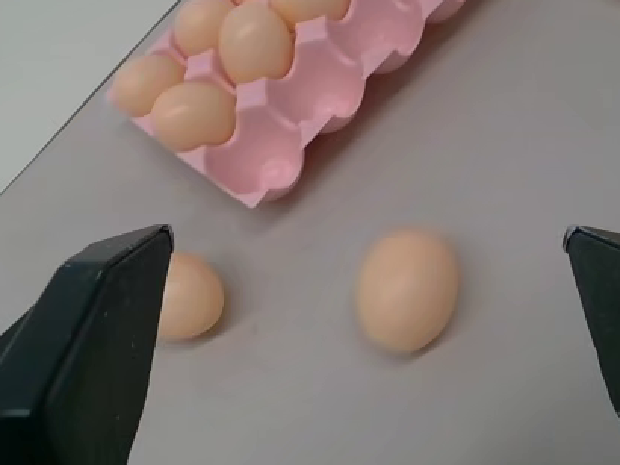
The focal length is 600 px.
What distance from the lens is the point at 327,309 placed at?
25.4 centimetres

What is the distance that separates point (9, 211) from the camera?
35.6cm

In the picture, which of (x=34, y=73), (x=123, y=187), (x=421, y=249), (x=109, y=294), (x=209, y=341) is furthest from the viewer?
(x=34, y=73)

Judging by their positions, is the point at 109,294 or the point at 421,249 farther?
the point at 421,249

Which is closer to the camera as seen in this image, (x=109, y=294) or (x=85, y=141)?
(x=109, y=294)

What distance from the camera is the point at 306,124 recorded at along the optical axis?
282mm

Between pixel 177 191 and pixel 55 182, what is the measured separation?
9.0cm

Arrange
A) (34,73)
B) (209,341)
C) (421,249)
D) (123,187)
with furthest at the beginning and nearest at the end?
(34,73), (123,187), (209,341), (421,249)

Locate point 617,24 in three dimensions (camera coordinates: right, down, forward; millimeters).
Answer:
(147, -99, 278)

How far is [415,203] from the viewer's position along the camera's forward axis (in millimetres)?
267

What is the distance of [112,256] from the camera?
79 millimetres

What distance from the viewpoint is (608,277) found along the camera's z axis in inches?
3.53

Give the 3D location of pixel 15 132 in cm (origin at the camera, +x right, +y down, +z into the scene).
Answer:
(-19.7, -6.7, 39.6)

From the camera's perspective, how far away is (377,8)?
0.304 meters

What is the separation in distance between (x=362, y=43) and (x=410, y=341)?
6.42 inches

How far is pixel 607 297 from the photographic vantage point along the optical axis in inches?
3.56

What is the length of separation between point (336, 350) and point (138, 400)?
162 millimetres

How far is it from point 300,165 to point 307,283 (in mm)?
56

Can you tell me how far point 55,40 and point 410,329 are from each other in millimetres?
365

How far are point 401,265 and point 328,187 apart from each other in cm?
8.3

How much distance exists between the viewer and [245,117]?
29.1cm

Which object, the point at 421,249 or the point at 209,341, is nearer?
the point at 421,249

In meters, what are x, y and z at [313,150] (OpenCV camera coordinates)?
(0.002, -0.042, 0.304)
